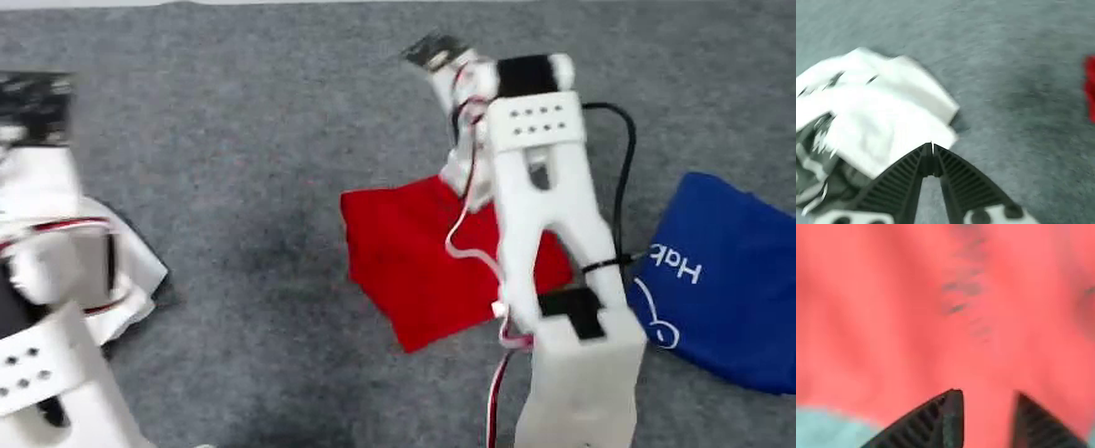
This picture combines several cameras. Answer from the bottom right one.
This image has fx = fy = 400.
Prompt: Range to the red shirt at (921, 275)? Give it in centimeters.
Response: ~18.9 centimeters

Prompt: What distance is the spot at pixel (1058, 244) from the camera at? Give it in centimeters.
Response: ~17.8 centimeters

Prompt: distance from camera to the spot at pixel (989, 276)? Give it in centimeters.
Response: ~18.7 centimeters

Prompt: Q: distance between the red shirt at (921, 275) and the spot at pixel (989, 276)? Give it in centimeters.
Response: ~3.2 centimeters

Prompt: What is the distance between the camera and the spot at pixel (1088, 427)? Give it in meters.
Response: ~0.212 meters

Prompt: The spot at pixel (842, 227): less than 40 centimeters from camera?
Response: yes

